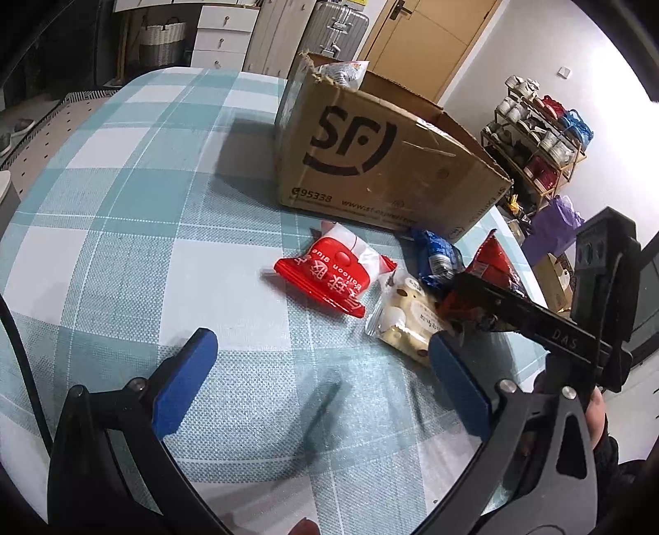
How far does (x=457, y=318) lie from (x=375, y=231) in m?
0.12

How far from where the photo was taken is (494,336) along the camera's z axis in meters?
0.25

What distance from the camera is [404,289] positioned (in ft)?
0.67

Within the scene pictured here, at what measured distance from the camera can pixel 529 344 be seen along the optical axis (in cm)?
26.7

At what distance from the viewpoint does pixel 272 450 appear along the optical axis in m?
0.12

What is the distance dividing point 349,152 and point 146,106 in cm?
34.1

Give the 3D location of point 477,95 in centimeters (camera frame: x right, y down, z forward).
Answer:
(175.7, -185.7, 202.8)

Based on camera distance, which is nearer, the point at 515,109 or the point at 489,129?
the point at 515,109

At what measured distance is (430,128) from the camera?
0.544 ft

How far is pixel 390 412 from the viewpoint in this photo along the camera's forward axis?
0.16 m

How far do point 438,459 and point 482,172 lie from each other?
263 mm

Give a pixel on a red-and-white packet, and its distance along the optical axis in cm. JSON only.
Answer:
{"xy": [330, 272], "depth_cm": 17.6}

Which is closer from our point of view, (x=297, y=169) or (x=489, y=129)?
(x=297, y=169)

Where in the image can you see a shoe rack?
[544,136]

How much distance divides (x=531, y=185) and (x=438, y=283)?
1.86 metres

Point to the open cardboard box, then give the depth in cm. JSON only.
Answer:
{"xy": [371, 165], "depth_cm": 19.4}

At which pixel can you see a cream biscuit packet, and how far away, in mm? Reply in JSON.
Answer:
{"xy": [406, 321], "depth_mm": 183}

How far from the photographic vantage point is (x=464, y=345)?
223mm

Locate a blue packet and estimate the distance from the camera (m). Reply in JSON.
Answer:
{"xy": [437, 259], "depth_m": 0.229}

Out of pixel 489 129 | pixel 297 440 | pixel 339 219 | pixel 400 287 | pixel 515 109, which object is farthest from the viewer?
pixel 489 129

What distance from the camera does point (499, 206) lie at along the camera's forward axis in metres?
1.25

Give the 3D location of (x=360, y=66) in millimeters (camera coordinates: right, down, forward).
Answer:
(43, -219, 226)
